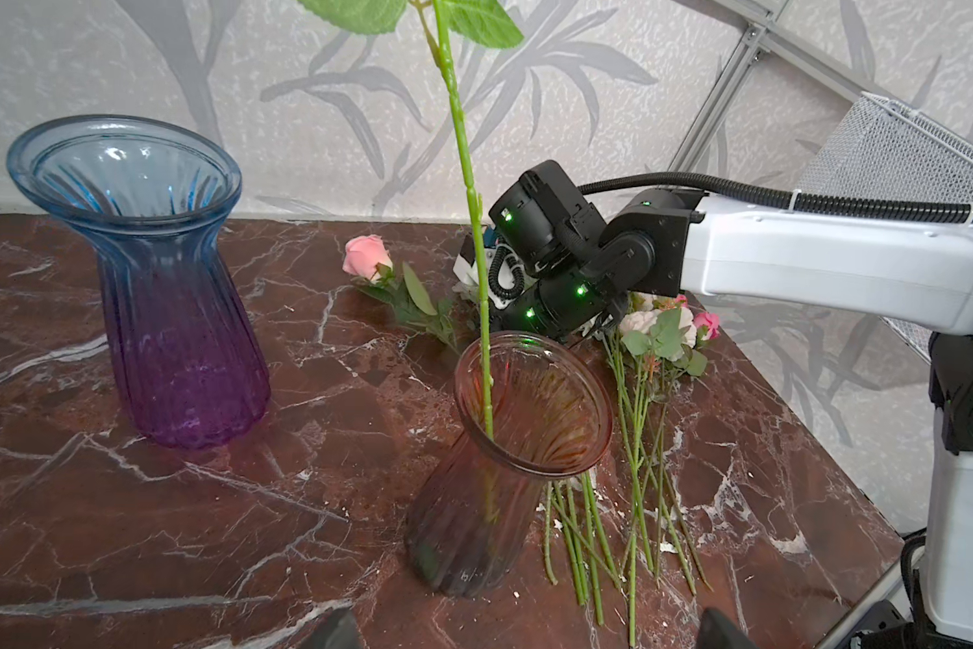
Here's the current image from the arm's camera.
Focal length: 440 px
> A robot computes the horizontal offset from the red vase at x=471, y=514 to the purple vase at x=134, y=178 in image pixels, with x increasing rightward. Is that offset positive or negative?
Negative
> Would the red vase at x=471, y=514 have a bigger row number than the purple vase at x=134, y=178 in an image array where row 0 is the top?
Yes
